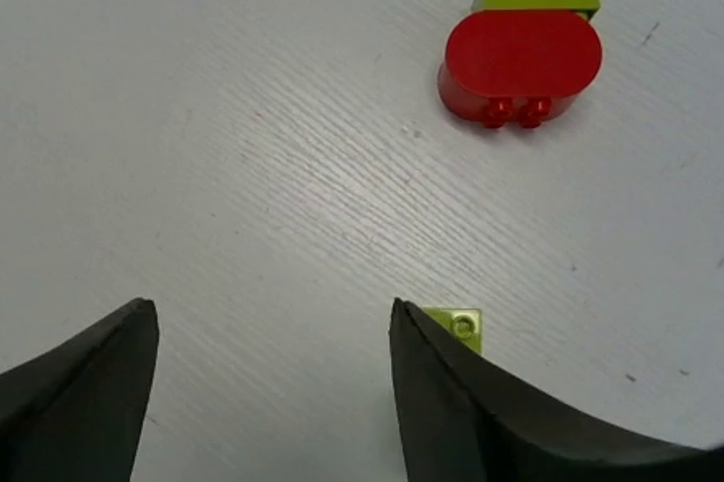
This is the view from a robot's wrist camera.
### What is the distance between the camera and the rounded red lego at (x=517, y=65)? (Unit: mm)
Close to 261mm.

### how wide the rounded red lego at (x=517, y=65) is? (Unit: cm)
I'd put it at 6.3cm.

